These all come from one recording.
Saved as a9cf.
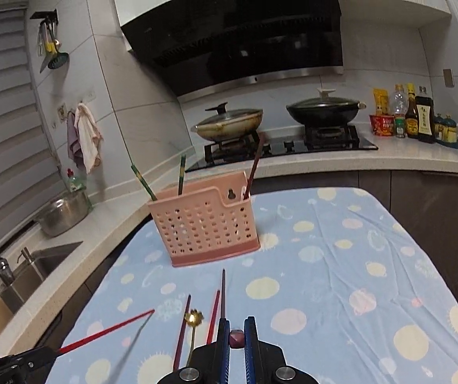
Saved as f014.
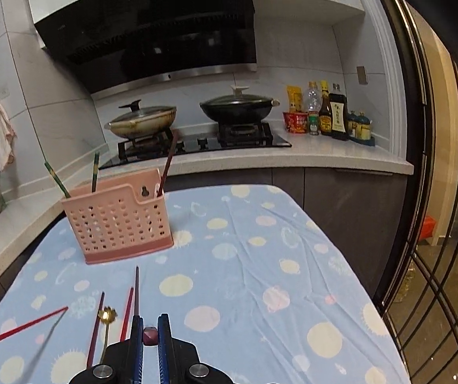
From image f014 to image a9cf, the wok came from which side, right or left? Left.
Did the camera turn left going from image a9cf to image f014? No.
